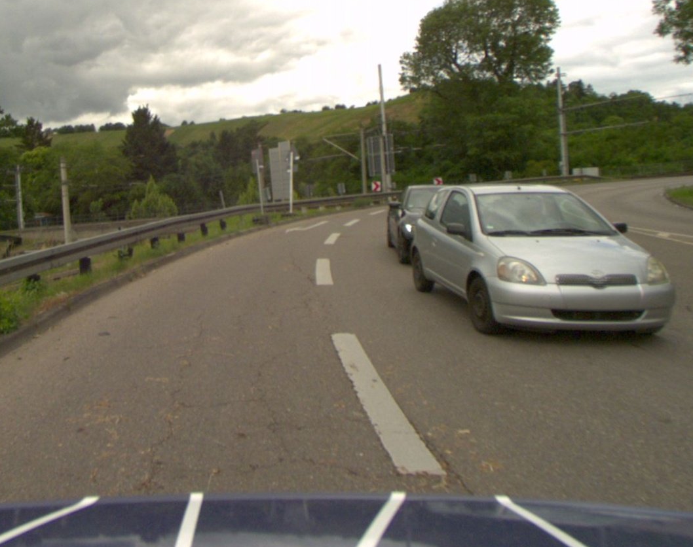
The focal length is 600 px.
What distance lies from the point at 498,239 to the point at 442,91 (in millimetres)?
74686

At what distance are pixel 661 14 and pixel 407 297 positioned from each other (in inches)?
768

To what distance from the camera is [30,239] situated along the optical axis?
4569 cm

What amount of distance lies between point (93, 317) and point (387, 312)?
12.8 ft

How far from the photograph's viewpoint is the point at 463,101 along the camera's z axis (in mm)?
75662

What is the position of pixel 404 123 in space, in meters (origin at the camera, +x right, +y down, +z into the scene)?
(6.66, -19.46, 79.18)

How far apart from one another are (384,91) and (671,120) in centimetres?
4574

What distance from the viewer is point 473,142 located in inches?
2937

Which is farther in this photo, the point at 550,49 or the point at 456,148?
the point at 456,148

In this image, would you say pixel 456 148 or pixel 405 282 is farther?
pixel 456 148

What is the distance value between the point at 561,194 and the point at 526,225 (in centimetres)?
3462

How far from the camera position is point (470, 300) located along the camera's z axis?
6637mm

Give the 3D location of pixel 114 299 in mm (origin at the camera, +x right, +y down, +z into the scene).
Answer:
(-3609, 442, 8825)

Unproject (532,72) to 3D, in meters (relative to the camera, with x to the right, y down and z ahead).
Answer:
(21.16, -24.37, 76.83)

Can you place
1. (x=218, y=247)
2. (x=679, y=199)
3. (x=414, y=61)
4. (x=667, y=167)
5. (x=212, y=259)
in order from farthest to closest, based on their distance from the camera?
(x=414, y=61) > (x=667, y=167) > (x=679, y=199) > (x=218, y=247) > (x=212, y=259)

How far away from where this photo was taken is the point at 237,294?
9656 mm

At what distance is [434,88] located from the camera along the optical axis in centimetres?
7517

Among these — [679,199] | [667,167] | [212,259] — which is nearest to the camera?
[212,259]

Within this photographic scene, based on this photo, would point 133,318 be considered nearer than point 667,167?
Yes

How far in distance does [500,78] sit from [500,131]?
7.70 meters

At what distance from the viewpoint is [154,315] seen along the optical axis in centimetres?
776

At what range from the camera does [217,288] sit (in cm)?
1013

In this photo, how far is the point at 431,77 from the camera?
247 feet
